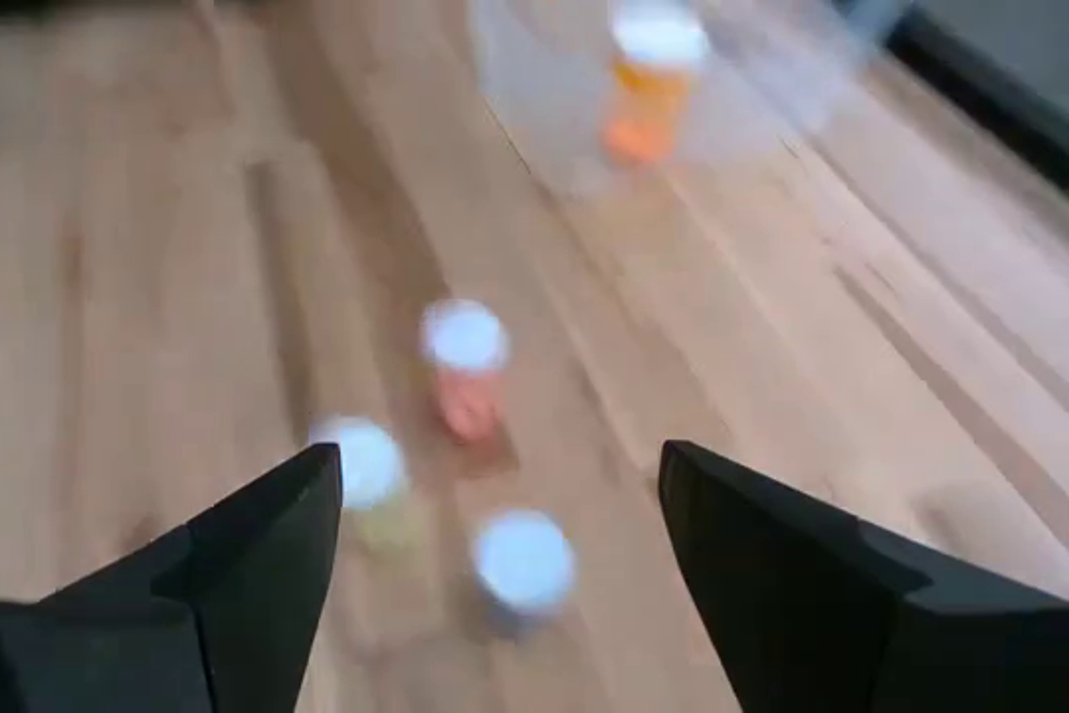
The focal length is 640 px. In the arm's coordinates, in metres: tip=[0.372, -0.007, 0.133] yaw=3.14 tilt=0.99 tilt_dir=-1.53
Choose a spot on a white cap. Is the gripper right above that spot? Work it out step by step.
White cap: at (525, 561)
Where the gripper would land: (511, 597)
Offset right in the picture ≈ 0.004 m
Offset up in the picture ≈ 0.010 m
Picture right, in the arm's axes = (cos(yaw), sin(yaw)) = (cos(3.14), sin(3.14)) = (-1.000, 0.002)
Picture up, in the arm's axes = (-sin(yaw), cos(yaw)) = (-0.002, -1.000)
Move = offset right × picture right + offset up × picture up = 0.004 × (-1.000, 0.002) + 0.010 × (-0.002, -1.000) = (-0.004, -0.010) m
Target = tip + move = (0.372, -0.007) + (-0.004, -0.010) = (0.368, -0.017) m
Distance to move = √((-0.004)² + (-0.010)²) = 0.011 m
Lined up (within 0.02 m)? 0.011 < 0.02, so yes
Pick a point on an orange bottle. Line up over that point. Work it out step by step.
Orange bottle: at (658, 30)
Where the gripper would land: (511, 597)
Offset right in the picture ≈ 0.082 m
Offset up in the picture ≈ 0.255 m
Picture right, in the arm's axes = (cos(yaw), sin(yaw)) = (cos(3.14), sin(3.14)) = (-1.000, 0.002)
Picture up, in the arm's axes = (-sin(yaw), cos(yaw)) = (-0.002, -1.000)
Move = offset right × picture right + offset up × picture up = 0.082 × (-1.000, 0.002) + 0.255 × (-0.002, -1.000) = (-0.083, -0.255) m
Target = tip + move = (0.372, -0.007) + (-0.083, -0.255) = (0.289, -0.262) m
Distance to move = √((-0.083)² + (-0.255)²) = 0.268 m
Lined up before the move (within 0.02 m)? 0.268 ≥ 0.02, so no
